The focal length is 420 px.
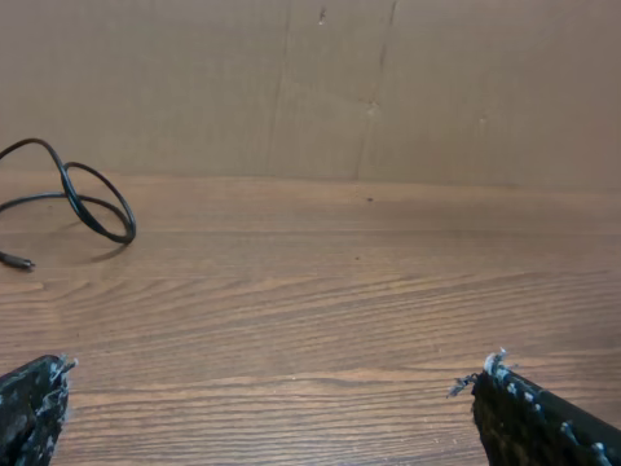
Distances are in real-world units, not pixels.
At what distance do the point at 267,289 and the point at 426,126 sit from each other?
41.8 cm

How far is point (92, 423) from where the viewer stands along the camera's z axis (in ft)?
0.83

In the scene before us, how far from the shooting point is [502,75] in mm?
672

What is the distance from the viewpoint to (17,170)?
52.5cm

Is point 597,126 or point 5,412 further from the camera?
point 597,126

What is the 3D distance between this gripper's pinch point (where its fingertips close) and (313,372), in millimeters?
240

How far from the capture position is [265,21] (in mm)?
538

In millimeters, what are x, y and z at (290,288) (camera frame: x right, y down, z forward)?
(-21, 54, 411)

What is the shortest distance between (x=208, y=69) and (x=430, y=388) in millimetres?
459

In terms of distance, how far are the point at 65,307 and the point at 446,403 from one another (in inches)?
12.31

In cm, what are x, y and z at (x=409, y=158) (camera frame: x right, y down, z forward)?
(15.9, -12.1, 69.9)

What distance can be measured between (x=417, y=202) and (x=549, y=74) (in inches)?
11.93

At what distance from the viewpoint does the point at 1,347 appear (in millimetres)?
287

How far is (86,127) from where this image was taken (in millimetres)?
535

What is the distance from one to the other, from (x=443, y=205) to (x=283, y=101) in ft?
0.93

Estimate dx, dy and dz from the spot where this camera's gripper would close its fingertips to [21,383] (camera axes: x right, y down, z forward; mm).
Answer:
(-46, -6, -21)

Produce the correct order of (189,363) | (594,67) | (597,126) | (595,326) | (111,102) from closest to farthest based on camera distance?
(189,363) < (595,326) < (111,102) < (594,67) < (597,126)

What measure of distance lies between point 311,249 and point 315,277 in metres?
0.05

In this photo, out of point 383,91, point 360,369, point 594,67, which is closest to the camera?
point 360,369

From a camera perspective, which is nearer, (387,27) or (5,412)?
(5,412)

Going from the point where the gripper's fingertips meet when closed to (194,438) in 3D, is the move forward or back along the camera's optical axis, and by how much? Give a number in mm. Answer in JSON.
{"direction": "forward", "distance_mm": 164}

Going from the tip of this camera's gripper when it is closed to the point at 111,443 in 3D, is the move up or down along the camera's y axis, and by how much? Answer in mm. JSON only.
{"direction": "down", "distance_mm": 94}

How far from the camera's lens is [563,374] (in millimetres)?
373

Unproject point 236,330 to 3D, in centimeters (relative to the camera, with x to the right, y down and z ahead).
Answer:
(-6.3, 8.1, 34.7)

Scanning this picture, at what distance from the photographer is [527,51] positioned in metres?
0.66

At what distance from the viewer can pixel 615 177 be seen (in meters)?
0.85
